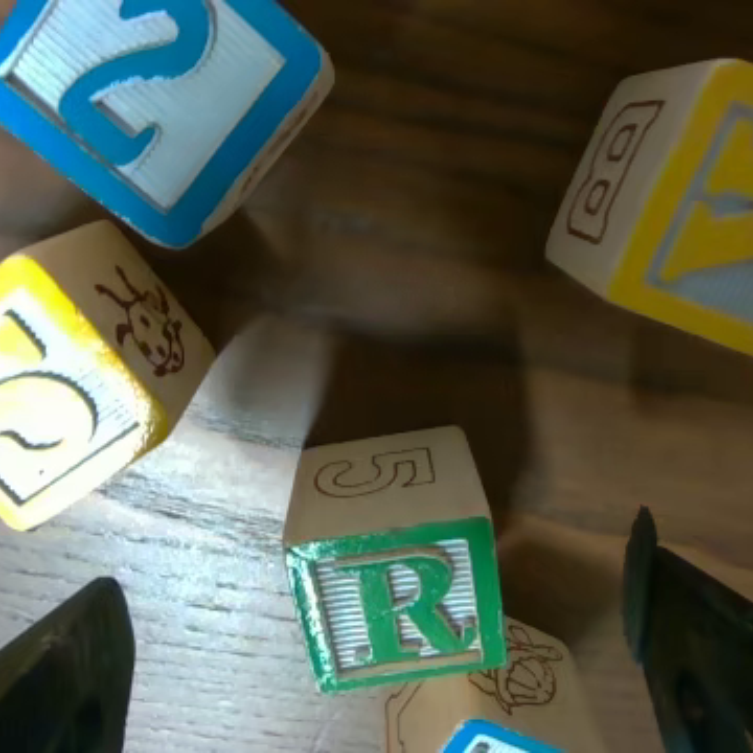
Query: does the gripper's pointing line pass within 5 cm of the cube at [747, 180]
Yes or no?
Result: No.
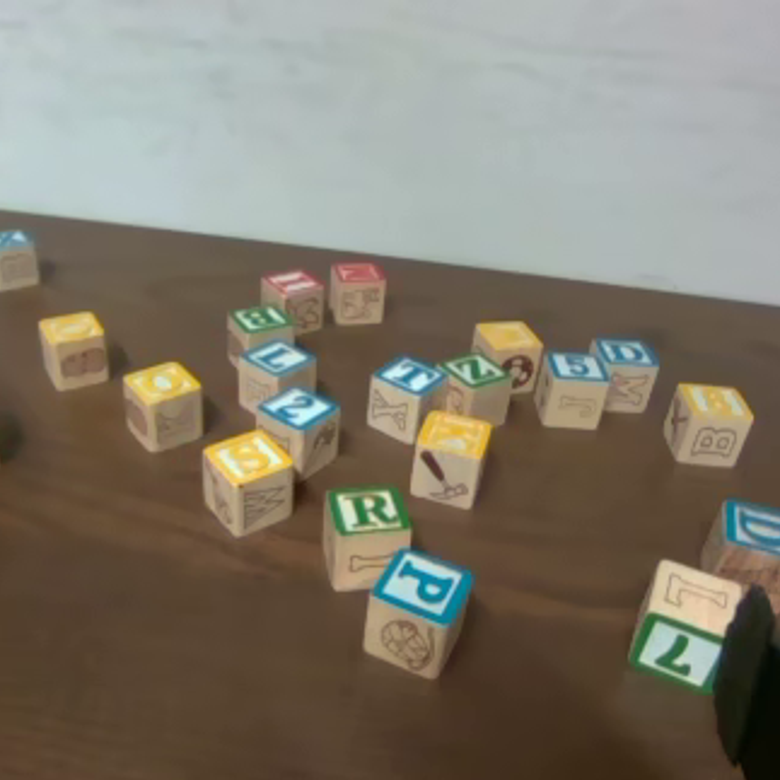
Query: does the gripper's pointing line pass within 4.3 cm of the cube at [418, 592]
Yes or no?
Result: No.
